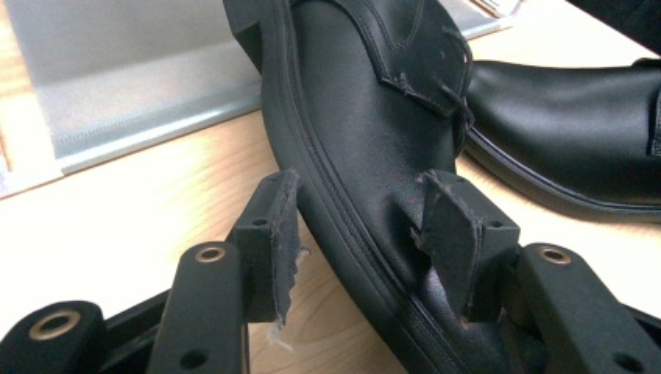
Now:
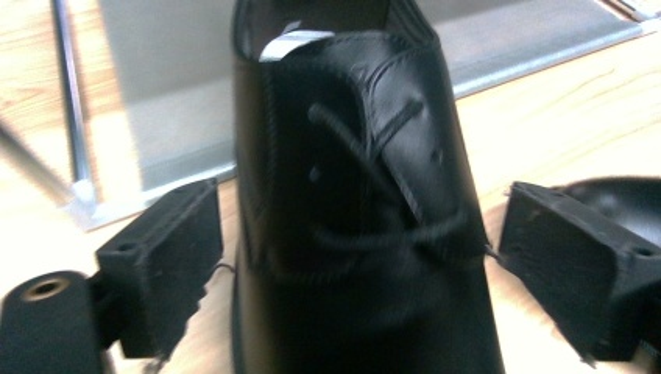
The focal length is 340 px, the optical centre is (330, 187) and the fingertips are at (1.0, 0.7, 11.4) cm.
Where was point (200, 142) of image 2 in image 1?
[115, 118]
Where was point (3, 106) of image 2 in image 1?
out of view
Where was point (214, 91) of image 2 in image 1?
[127, 75]
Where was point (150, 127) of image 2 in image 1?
[62, 106]
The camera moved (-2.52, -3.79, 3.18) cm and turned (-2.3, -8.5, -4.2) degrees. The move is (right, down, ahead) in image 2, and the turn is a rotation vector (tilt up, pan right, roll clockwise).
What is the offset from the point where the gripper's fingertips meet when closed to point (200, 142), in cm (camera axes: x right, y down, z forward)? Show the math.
Same point in image 1: (115, 118)
Lens distortion: small
Corrected for the turn = (115, 118) rotated by (2.3, 8.5, 4.2) degrees = (184, 97)
Disparity in y = 97 − 142 = -45 px
Pixels from centre = 97 − 187 = -90 px
Depth = (focal length × move down − pixels from centre × move ahead) ÷ disparity = (340 × (-3.79) − (-90) × 3.18) ÷ (-45) = (-1288.6 − (-286.2)) ÷ (-45) = -1002.4 ÷ (-45) = 22.3 cm
Right of the camera = (x − centre x) × depth ÷ focal length = (200 − 330) × 22.3 ÷ 340 = -8.5 cm
Down from the camera = (y − centre y) × depth ÷ focal length = (142 − 187) × 22.3 ÷ 340 = -3.0 cm
From the fingertips = (right, down, depth) − fingertips = (-8.5, -3.0, 22.3) − (1.0, 0.7, 11.4) = (-9.5, -3.7, 10.9) cm
Between the fingers? no
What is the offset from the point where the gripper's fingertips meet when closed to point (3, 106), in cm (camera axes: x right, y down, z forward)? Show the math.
Same point in image 1: out of view, so can't triangulate
Depth ≈ 22.2 cm
Right of the camera ≈ -21.6 cm
Down from the camera ≈ -5.3 cm
From the fingertips = (right, down, depth) − fingertips = (-21.6, -5.3, 22.2) − (1.0, 0.7, 11.4) = (-22.6, -6.0, 10.8) cm
Between the fingers? no
